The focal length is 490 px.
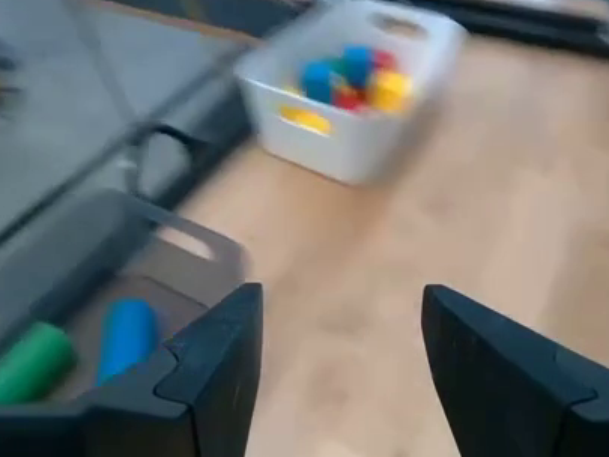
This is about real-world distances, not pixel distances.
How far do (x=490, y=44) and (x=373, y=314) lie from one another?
43.2cm

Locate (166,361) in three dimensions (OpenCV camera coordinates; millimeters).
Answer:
(-20, 19, 70)

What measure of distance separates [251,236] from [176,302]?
83 mm

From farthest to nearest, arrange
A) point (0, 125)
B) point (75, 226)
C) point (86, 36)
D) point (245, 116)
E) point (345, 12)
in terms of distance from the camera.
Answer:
point (86, 36) → point (0, 125) → point (345, 12) → point (245, 116) → point (75, 226)

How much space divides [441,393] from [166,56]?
8.663 feet

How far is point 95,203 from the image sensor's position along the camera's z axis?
33.8 cm

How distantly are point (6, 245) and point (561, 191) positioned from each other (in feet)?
5.551

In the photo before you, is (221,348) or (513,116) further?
(513,116)

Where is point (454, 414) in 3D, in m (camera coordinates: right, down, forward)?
(0.028, 0.034, 0.090)

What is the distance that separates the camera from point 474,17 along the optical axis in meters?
0.627

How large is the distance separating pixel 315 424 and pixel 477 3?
600mm

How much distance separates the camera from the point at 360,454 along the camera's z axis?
28.6 centimetres

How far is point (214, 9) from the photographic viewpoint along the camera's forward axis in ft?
9.093

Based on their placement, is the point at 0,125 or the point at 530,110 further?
the point at 0,125

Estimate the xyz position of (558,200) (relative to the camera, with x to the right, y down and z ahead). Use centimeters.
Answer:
(21.8, -2.4, 42.1)

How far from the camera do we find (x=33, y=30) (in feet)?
9.050

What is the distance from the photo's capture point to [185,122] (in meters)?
2.026

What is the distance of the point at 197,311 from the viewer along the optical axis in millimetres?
359

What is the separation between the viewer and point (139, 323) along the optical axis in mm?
318

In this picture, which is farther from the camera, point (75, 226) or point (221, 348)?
point (75, 226)

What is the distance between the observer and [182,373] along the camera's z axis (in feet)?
0.219

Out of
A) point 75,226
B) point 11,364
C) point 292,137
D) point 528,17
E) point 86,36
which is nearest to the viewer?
point 11,364

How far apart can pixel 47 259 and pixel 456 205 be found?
0.323 metres
